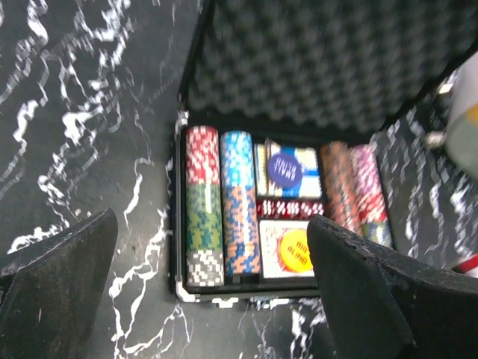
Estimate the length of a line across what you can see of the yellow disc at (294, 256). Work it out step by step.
True span ≈ 4.9 cm
Opposite edges: (289, 229), (297, 272)
Span in pixels = √((297 − 289)² + (272 − 229)²) = 44 px
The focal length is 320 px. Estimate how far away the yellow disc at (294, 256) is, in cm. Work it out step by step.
Distance from the camera = focal length × true span / span in pixels = 320 × 4.9 / 44 = 35.6 cm
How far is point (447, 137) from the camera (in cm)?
50.5
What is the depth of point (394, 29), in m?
0.321
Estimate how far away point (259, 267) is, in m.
0.353
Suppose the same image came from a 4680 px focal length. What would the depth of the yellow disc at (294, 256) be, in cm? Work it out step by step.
Distance from the camera = focal length × true span / span in pixels = 4680 × 4.9 / 44 = 521.2 cm
